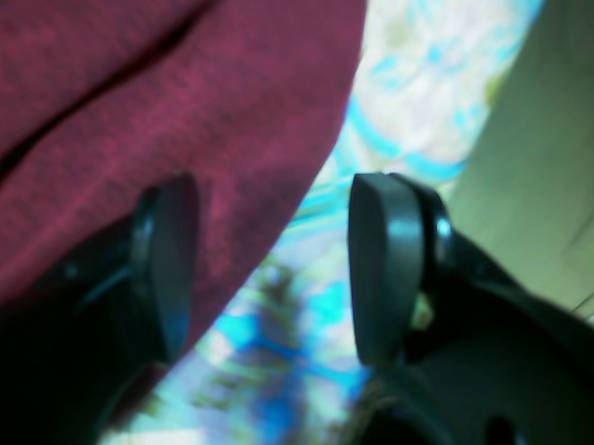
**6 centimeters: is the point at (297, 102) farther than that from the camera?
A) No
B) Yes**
B

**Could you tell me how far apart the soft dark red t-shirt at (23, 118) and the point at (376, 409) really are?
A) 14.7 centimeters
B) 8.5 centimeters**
A

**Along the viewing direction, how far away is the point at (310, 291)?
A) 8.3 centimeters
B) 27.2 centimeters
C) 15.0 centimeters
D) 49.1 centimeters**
C

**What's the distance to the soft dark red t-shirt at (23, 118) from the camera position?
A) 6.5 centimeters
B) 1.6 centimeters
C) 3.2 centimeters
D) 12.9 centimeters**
D

